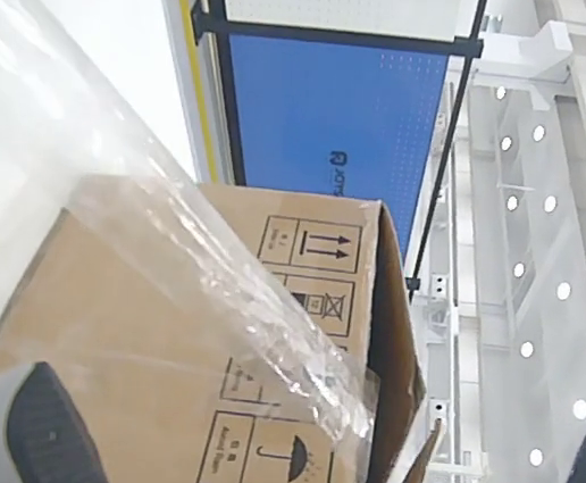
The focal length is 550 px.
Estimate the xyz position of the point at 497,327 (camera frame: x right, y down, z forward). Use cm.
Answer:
(261.7, 106.9, 674.5)

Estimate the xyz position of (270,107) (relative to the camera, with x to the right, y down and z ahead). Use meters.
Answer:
(-0.097, -0.598, 2.723)

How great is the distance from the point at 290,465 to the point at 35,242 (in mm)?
167

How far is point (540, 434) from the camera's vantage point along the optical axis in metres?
5.850

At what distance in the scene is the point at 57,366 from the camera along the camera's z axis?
0.226 meters

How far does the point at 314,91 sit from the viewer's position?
8.623 feet

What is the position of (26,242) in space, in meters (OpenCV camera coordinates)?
(-0.123, 0.001, 0.265)

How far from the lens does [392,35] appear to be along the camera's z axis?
240.0cm

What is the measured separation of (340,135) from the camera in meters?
2.750

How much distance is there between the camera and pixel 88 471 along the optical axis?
98 mm

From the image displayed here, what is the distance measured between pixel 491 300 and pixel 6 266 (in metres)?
7.237

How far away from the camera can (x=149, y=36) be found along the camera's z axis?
398 millimetres

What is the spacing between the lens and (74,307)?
0.821 ft

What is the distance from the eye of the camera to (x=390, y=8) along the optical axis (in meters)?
2.331
